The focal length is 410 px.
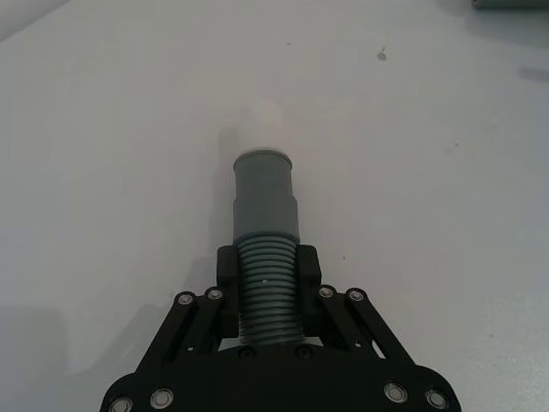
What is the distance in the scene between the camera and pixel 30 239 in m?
0.16

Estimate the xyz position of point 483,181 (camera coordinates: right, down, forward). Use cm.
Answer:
(9.4, -1.1, 18.6)

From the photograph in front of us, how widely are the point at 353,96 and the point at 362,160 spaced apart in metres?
0.04

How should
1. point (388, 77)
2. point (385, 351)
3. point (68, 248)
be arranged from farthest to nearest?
1. point (388, 77)
2. point (68, 248)
3. point (385, 351)

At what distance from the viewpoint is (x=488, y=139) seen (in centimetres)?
19.7

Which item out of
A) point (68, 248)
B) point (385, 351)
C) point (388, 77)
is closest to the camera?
point (385, 351)

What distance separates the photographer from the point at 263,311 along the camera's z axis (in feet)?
0.48

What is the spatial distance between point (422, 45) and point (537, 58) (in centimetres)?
6.3

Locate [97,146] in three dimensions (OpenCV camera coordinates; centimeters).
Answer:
(-8.2, -2.8, 18.3)

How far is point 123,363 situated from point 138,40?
16.8 cm

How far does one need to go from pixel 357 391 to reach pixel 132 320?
90 millimetres

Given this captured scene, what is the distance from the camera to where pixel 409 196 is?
0.18 m

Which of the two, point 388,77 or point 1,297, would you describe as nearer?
point 1,297

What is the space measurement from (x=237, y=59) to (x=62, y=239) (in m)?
0.12

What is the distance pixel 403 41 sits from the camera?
8.76 inches

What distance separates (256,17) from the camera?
0.23 metres

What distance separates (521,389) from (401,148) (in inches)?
4.14

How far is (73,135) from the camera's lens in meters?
0.18

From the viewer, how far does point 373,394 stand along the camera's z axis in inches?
3.98

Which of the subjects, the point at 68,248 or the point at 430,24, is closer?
the point at 68,248

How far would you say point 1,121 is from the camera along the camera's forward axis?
18.9 centimetres

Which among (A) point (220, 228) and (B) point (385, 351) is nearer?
(B) point (385, 351)

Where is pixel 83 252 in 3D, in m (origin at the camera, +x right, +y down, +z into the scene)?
(-0.078, 0.019, 0.160)
